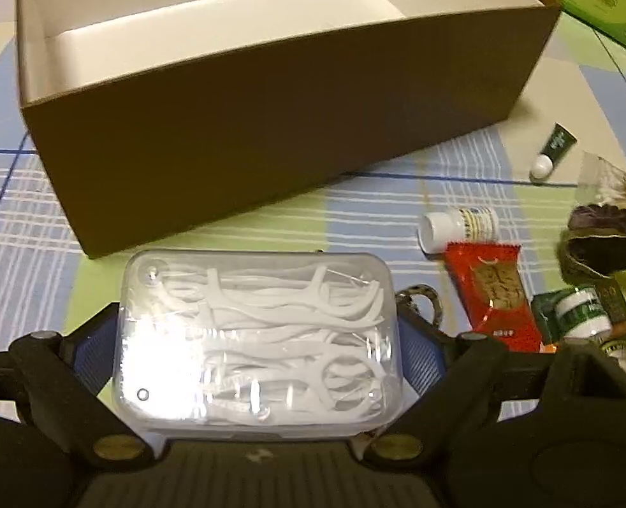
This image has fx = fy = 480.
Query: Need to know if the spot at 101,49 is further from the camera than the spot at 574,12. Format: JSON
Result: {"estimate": false}
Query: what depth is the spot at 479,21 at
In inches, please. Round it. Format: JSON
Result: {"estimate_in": 9}
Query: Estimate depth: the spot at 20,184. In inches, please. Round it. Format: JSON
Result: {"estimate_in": 11}
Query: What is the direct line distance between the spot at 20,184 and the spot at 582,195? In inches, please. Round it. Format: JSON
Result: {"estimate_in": 16}
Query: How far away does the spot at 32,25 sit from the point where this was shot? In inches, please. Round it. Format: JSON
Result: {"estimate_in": 10}
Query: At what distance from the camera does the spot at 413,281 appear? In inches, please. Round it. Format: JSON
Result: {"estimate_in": 11}
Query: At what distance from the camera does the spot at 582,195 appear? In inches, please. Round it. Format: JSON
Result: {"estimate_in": 13}
